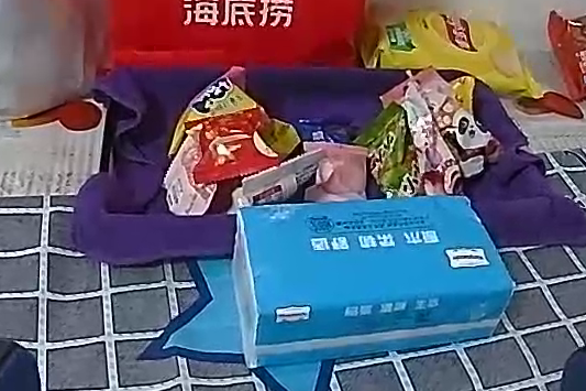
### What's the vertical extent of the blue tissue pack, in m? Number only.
0.059

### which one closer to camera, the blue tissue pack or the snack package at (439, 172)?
blue tissue pack

